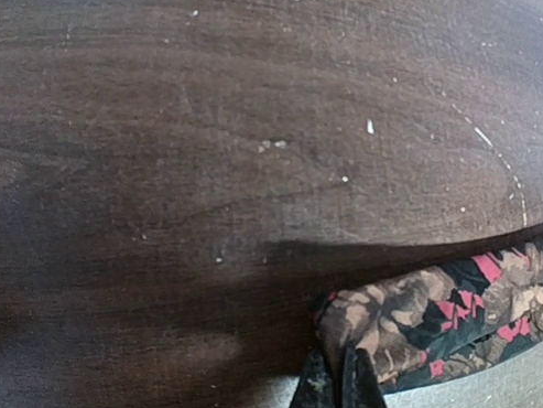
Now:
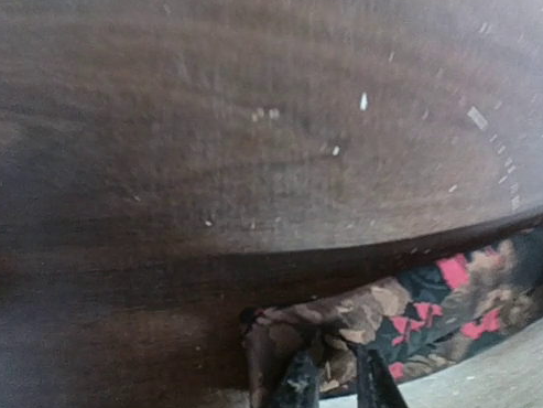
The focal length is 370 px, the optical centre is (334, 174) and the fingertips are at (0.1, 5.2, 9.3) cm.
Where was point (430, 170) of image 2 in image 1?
[439, 192]
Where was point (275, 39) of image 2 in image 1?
[277, 67]
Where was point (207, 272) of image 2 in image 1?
[220, 310]
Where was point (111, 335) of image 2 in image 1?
[124, 377]
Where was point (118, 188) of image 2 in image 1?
[124, 226]
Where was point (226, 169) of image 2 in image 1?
[234, 203]
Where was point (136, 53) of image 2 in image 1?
[136, 87]
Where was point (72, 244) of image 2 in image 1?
[79, 285]
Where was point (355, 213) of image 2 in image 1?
[367, 241]
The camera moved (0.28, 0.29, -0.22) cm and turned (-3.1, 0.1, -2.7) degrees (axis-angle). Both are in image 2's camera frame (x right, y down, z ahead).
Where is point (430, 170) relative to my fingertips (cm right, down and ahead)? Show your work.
In image 1: (439, 192)
Lens distortion: small
Corrected for the turn = (439, 192) rotated by (3.1, -0.1, 2.7) degrees = (438, 177)
Shift in x = 438 - 430 = 8 px, too small to triangulate
Depth ≈ 14.2 cm
Right of the camera = (x - centre x) × depth / focal length = (430 - 334) × 14.2 / 370 = 3.7 cm
Down from the camera = (y - centre y) × depth / focal length = (170 - 174) × 14.2 / 370 = -0.2 cm
From the fingertips = (right, down, depth) - fingertips = (3.7, -0.2, 14.2) - (0.1, 5.2, 9.3) = (3.6, -5.4, 4.9) cm
If I closed now, would that point be between the fingertips? no
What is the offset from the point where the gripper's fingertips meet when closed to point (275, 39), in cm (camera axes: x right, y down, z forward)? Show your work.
In image 1: (277, 67)
Lens distortion: small
Corrected for the turn = (277, 67) rotated by (3.1, -0.1, 2.7) degrees = (281, 42)
Shift in x = 281 - 275 = 6 px, too small to triangulate
Depth ≈ 11.7 cm
Right of the camera ≈ -1.9 cm
Down from the camera ≈ -4.5 cm
From the fingertips = (right, down, depth) - fingertips = (-1.9, -4.5, 11.7) - (0.1, 5.2, 9.3) = (-2.0, -9.7, 2.4) cm
If I closed now, would that point be between the fingertips? no
